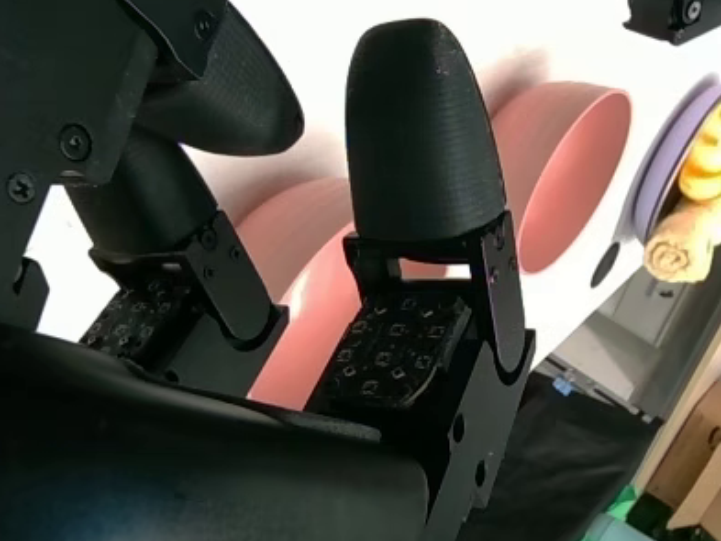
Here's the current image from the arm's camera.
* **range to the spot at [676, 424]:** 190.2 centimeters
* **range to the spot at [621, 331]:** 193.3 centimeters
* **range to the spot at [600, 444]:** 106.9 centimeters
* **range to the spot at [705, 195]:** 68.8 centimeters
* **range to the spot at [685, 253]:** 65.4 centimeters
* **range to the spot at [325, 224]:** 26.8 centimeters
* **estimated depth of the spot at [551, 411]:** 109.7 centimeters
